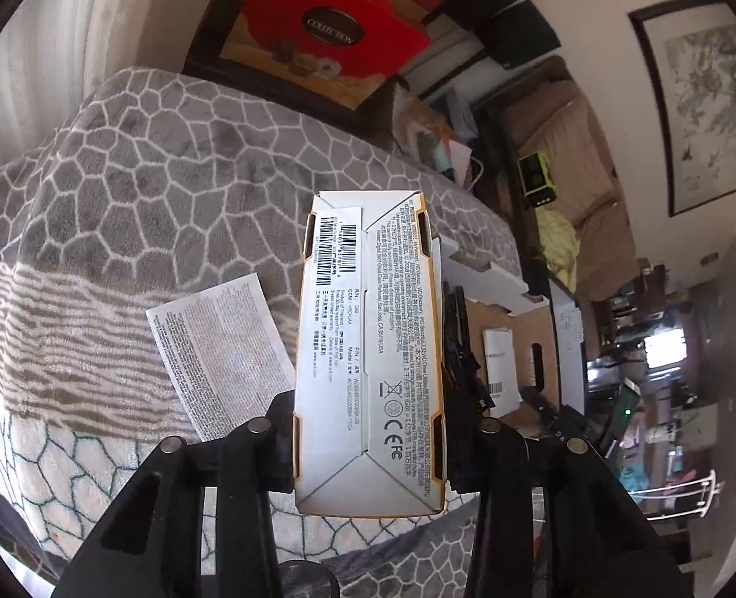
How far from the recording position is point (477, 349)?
1.041ft

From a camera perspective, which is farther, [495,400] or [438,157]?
[438,157]

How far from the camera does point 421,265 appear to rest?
99 mm

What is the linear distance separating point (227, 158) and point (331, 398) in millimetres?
192

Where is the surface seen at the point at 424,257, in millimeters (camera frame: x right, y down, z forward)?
(19, -14, 100)

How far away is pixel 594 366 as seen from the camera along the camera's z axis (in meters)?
3.179

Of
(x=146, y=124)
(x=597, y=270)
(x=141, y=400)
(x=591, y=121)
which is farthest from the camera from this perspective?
(x=597, y=270)

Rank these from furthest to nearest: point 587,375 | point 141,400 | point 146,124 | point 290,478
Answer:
point 587,375, point 146,124, point 141,400, point 290,478

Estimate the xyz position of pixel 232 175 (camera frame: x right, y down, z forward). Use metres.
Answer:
(-0.098, -0.088, 0.190)

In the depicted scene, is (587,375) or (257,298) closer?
(257,298)

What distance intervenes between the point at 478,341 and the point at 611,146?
1.452 metres

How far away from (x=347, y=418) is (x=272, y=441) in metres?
0.024

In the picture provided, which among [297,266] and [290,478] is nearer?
[290,478]

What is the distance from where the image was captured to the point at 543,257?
0.626 m

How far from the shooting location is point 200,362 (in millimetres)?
155

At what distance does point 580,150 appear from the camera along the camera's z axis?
799 millimetres

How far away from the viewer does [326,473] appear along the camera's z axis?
7.2 centimetres

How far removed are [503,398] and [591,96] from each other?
4.143ft

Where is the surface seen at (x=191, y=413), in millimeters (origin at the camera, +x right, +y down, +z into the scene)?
(-101, 66, 144)

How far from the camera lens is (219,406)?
0.156 metres

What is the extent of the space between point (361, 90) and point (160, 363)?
0.605m

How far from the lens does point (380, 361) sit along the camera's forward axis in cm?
8.6

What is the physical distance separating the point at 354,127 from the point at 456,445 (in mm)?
650
